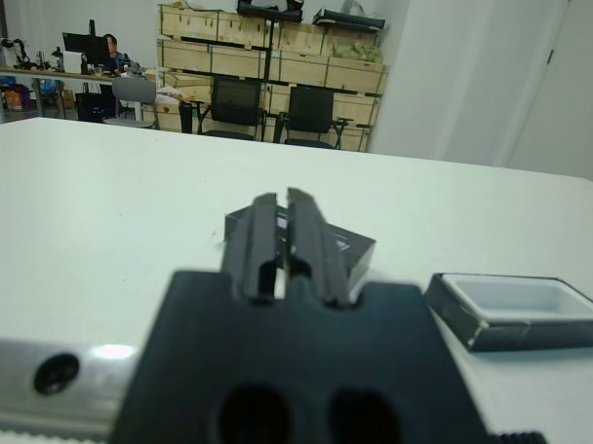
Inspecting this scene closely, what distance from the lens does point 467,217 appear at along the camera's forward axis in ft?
1.251

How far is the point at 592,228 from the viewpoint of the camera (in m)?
0.418

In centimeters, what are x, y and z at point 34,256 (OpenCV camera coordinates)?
(-17.7, 2.3, 18.2)

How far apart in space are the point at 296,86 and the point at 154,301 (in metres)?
2.605

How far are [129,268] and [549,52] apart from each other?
10.777ft

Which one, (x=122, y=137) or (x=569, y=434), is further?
(x=122, y=137)

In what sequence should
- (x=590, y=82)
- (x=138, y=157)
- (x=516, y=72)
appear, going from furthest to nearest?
(x=516, y=72) > (x=590, y=82) > (x=138, y=157)

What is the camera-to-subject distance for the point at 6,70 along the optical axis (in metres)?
2.213

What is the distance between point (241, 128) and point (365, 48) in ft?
4.193

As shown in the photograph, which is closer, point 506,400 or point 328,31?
point 506,400

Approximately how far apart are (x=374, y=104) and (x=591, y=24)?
1.533 m

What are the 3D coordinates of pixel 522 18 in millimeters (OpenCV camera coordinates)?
(1712, -1551, 2230)

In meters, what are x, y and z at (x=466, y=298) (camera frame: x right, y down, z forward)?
(0.096, 0.043, 0.168)

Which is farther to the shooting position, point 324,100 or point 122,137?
point 324,100

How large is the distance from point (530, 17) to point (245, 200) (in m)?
3.048

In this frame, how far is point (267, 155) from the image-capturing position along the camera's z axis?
21.77 inches

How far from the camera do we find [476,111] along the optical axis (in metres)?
2.476

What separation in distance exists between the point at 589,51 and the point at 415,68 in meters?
1.138

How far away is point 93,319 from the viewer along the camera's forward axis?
144mm

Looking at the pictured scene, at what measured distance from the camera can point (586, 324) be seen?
16.9 cm

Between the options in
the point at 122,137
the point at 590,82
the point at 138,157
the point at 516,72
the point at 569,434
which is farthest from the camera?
the point at 516,72

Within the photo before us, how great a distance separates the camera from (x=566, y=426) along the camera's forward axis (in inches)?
5.09

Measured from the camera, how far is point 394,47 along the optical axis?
7.766 feet
